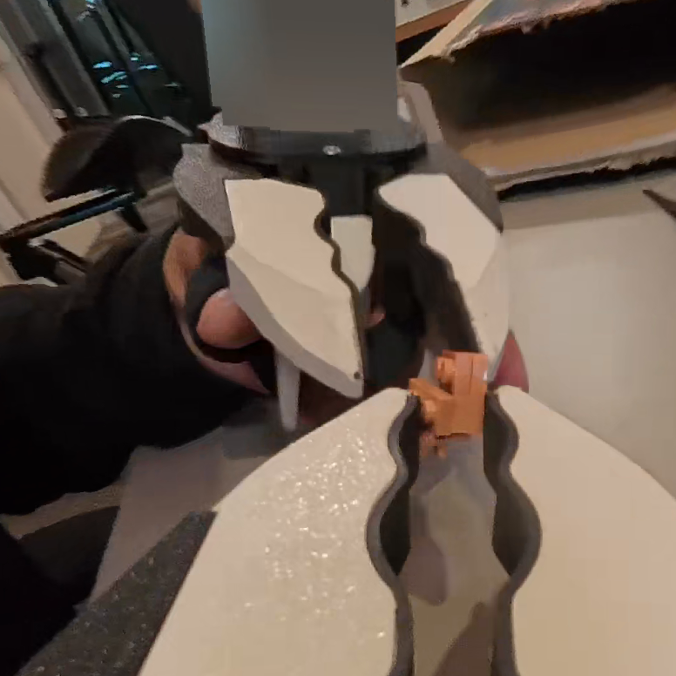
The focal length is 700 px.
Which one is farther, camera-wise: the surface at (508, 181) or the surface at (77, 132)? surface at (77, 132)
Which one is farther, camera-wise: the cardboard box located at (568, 65) or the surface at (368, 658)? cardboard box located at (568, 65)
Which one is farther, camera-wise: the surface at (275, 673) or the surface at (467, 327)? surface at (467, 327)
Which one is farther, camera-wise: the surface at (264, 193) or the surface at (131, 293)? surface at (131, 293)
In the actual world, the surface at (467, 327) is how far from the cardboard box located at (568, 65), in centimetres? 59.3
